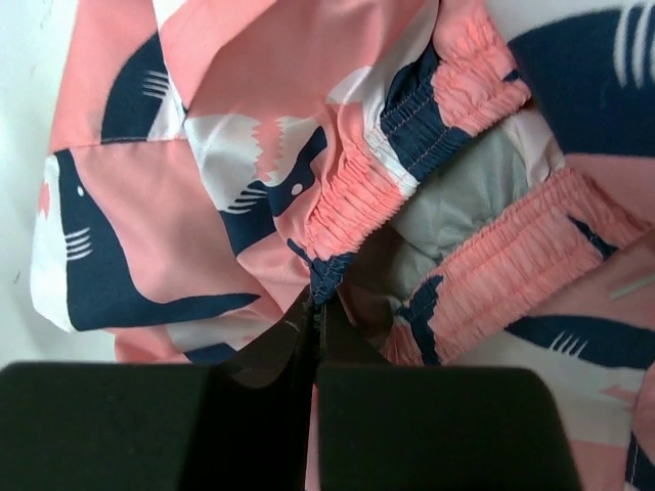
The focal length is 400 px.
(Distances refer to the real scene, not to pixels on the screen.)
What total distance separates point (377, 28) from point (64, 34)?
0.806ft

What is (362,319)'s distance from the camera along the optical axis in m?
0.135

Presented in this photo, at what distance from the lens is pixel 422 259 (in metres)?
0.133

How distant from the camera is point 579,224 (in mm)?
101

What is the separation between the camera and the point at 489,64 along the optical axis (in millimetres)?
103

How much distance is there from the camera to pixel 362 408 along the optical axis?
0.098ft

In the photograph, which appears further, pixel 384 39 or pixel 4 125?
pixel 4 125

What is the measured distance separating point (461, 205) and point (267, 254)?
0.218ft

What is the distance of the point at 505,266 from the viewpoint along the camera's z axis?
0.107 meters

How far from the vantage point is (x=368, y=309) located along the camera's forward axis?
5.35 inches

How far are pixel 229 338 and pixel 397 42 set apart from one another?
12.2 centimetres

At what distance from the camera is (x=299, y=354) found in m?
0.083

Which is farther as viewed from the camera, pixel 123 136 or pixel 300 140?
pixel 123 136

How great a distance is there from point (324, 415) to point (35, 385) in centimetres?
2.3

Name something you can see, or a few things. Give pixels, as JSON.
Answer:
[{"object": "shorts", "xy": [256, 205]}]

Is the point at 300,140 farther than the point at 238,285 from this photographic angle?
No

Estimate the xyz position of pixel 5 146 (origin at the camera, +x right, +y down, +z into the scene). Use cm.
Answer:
(-24.1, -7.1, 28.6)

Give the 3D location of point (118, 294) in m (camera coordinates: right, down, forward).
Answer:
(-0.082, 0.019, 0.147)
